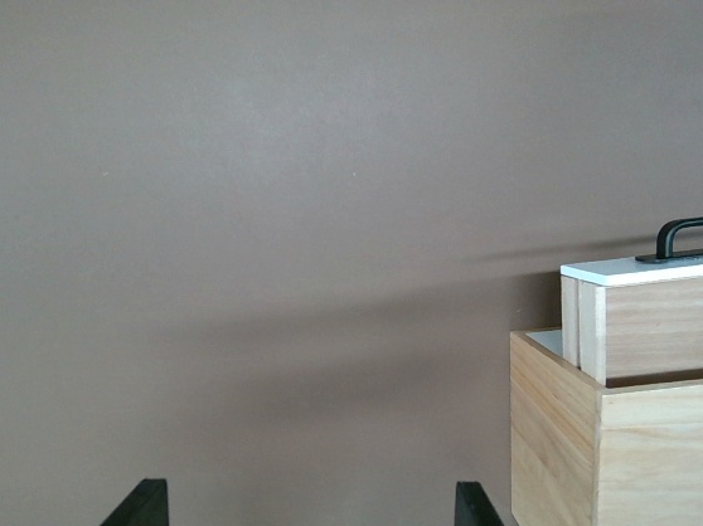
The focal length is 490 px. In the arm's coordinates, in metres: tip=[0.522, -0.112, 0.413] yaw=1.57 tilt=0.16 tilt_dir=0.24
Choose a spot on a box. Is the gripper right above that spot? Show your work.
Box: at (626, 475)
Spot straight below the gripper: (320, 274)
Offset right in the image ≈ 0.261 m
Offset up in the image ≈ -0.147 m
Image right, in the arm's axes = (cos(yaw), sin(yaw)) = (cos(1.57), sin(1.57)) = (0.001, 1.000)
Image up, in the arm's axes = (-sin(yaw), cos(yaw)) = (-1.000, 0.001)
Move = offset right × image right + offset up × image up = 0.261 × (0.001, 1.000) + (-0.147) × (-1.000, 0.001) = (0.147, 0.261) m
Target = tip + move = (0.522, -0.112) + (0.147, 0.261) = (0.669, 0.149) m
Distance to move = √(0.147² + 0.261²) = 0.300 m
Lined up (within 0.02 m)? 0.300 ≥ 0.02, so no
